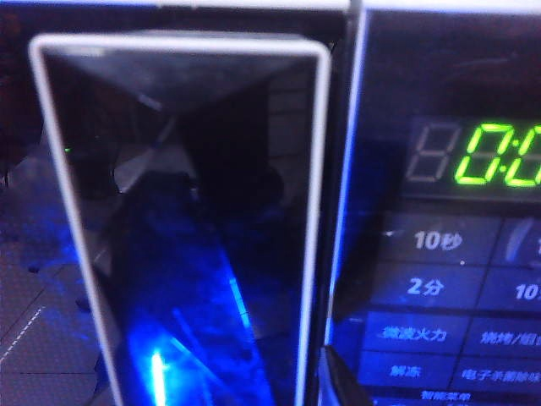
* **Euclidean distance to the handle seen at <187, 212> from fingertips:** 0.054 metres
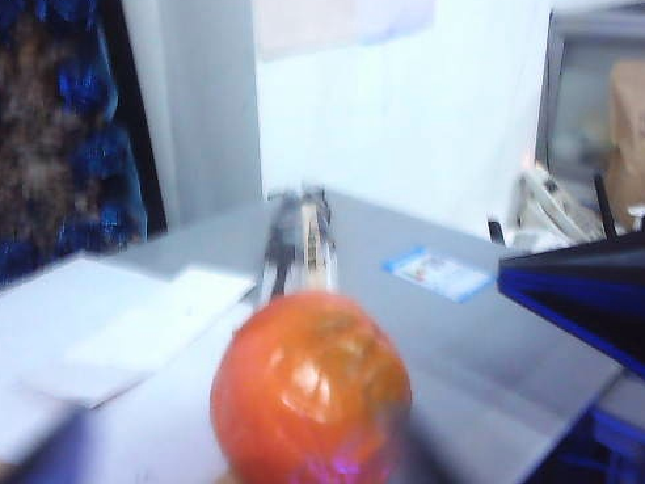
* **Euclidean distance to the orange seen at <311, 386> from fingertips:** 0.112 metres
